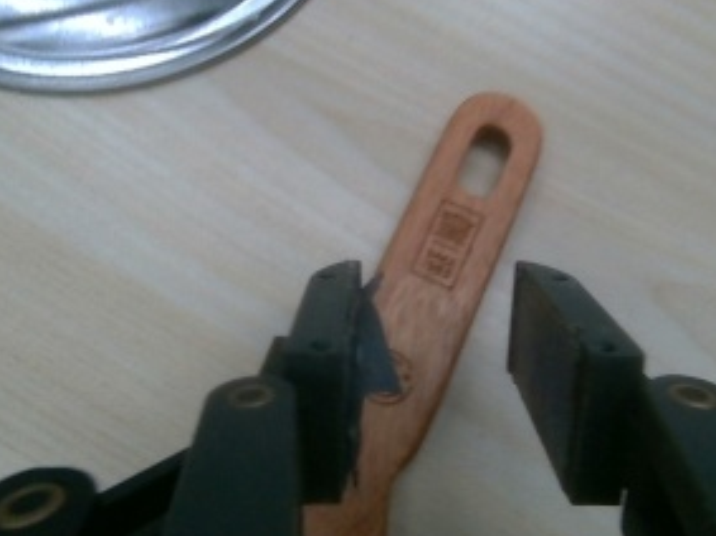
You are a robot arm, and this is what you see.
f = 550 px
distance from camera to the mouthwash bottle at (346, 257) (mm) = Mouthwash bottle not visible
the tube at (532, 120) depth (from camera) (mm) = Not in view
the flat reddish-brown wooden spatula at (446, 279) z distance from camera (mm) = 137
